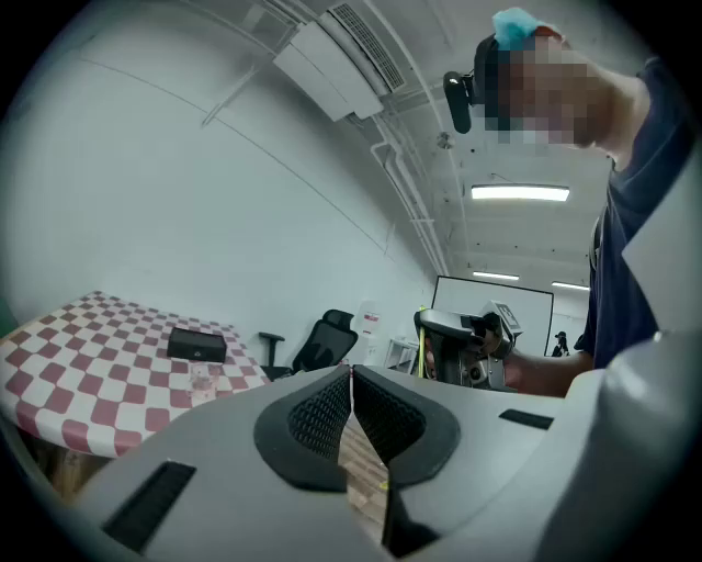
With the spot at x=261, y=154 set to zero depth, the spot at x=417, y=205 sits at 1.2 m.
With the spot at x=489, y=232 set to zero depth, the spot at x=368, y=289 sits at -0.8 m.
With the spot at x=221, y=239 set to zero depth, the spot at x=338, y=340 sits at 0.4 m.
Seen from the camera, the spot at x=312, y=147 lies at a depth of 1.4 m.
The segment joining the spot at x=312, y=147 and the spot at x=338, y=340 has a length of 1.9 m.
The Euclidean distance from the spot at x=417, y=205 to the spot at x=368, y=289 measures 1.4 m.
